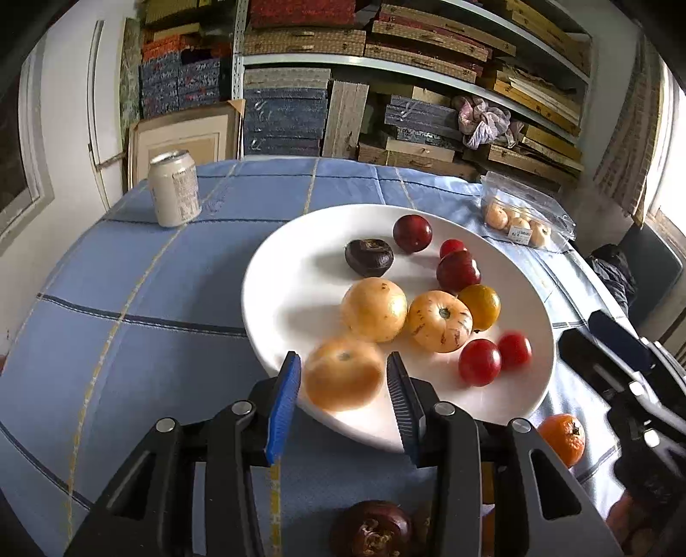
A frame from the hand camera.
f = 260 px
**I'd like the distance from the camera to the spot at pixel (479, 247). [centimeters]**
25.8 centimeters

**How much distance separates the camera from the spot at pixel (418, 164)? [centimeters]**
112.8 centimeters

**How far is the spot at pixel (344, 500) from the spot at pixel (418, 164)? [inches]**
51.2 inches

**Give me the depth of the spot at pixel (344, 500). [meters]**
0.112 meters

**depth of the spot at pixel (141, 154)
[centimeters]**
86.9 centimeters

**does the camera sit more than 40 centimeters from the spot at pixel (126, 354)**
No

